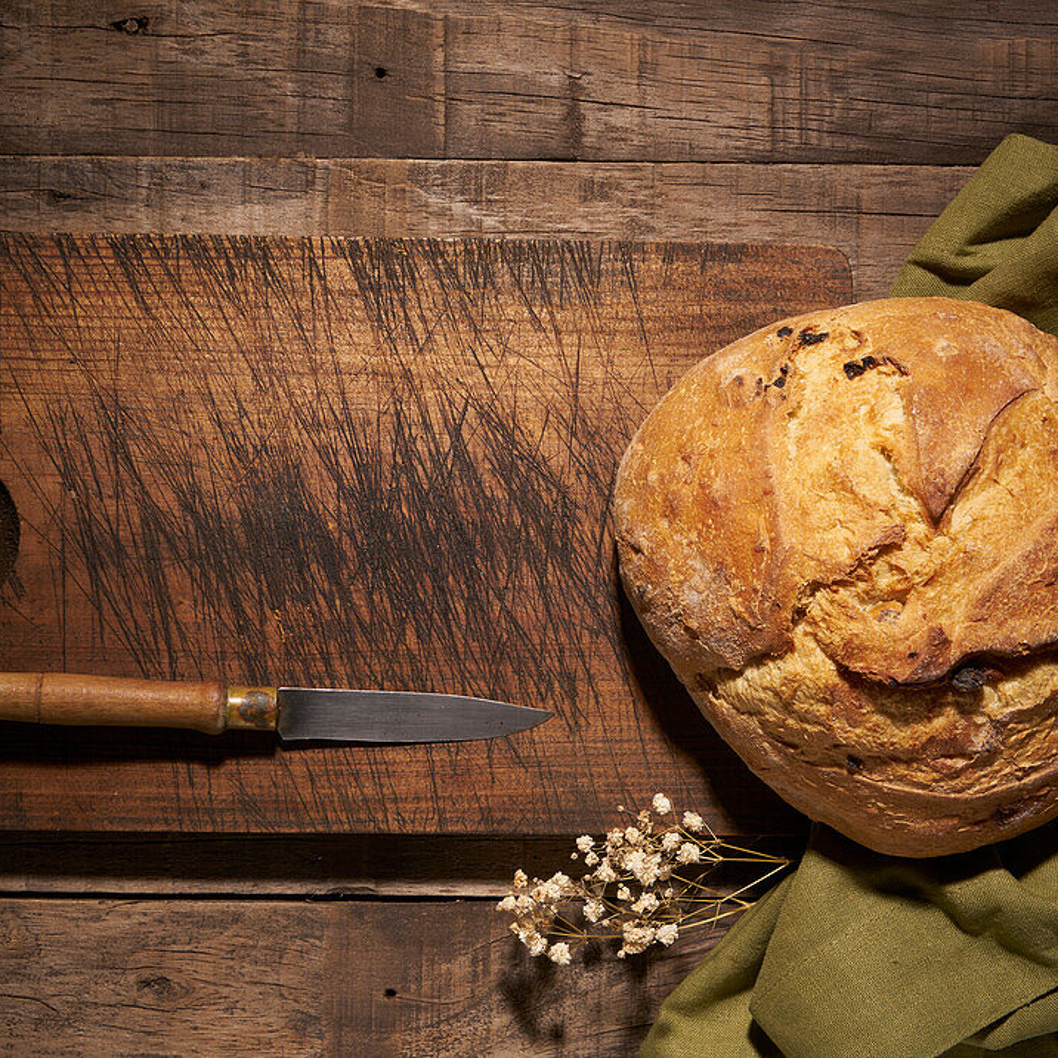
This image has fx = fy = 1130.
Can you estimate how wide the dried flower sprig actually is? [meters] 0.054 m.
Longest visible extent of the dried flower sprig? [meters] 0.109 m.
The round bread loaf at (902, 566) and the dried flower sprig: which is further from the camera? The dried flower sprig.
